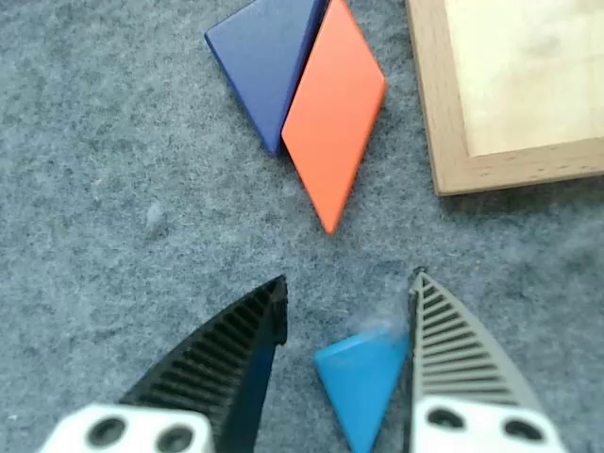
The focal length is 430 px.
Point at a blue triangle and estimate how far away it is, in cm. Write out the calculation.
Location: (260, 46)
Edges: (211, 49), (299, 77)
Apparent size = √((299 − 211)² + (77 − 49)²) = 92 px
Physical size ≈ 2.9 cm
Depth = focal length × physical size / apparent size = 430 × 2.9 / 92 = 13.6 cm
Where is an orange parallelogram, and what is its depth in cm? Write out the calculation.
Location: (338, 98)
Edges: (292, 101), (371, 129)
Apparent size = √((371 − 292)² + (129 − 101)²) = 84 px
Physical size ≈ 2.5 cm
Depth = focal length × physical size / apparent size = 430 × 2.5 / 84 = 12.8 cm
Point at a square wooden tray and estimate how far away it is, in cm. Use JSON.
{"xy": [511, 70], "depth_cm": 12.4}
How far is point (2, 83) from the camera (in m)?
0.15
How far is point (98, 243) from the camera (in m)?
0.14
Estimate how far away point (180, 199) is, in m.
0.14
